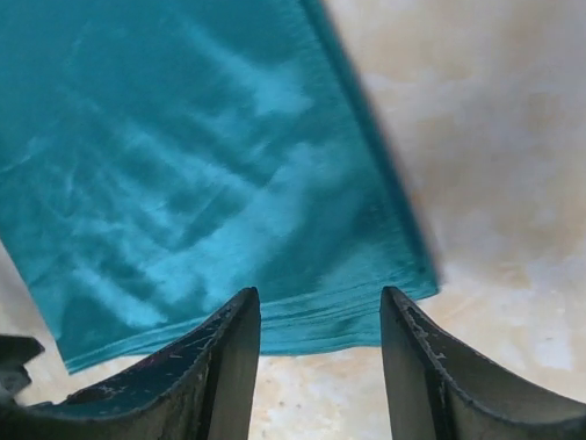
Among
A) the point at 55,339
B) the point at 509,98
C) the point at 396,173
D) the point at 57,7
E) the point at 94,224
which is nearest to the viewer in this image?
the point at 509,98

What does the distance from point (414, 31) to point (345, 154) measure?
4.3 centimetres

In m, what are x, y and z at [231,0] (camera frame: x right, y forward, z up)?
(-0.019, 0.163, 0.070)

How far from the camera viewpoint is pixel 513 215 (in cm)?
13.8

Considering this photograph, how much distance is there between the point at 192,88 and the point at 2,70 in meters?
0.122

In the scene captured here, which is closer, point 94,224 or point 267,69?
point 267,69

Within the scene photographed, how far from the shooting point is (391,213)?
160 millimetres

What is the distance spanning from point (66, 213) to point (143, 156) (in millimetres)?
77

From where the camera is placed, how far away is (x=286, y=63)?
0.161 m

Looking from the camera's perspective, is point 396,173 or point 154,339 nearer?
point 396,173

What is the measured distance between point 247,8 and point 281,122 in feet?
0.121

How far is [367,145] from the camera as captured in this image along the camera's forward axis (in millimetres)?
156

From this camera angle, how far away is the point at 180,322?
248mm

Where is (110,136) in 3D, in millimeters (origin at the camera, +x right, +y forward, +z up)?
(-78, 223, 36)

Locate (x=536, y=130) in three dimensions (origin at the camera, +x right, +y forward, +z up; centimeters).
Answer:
(6.4, 12.6, 2.3)

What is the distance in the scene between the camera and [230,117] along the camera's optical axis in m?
0.182

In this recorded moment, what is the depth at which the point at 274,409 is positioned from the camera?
9.34 inches

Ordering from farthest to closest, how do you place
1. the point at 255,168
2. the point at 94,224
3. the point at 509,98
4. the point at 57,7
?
1. the point at 94,224
2. the point at 57,7
3. the point at 255,168
4. the point at 509,98

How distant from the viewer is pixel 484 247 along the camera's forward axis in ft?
0.482

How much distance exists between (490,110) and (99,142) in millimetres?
170

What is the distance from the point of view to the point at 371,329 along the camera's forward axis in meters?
0.183

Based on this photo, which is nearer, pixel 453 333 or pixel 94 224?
pixel 453 333

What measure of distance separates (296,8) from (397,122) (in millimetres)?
46
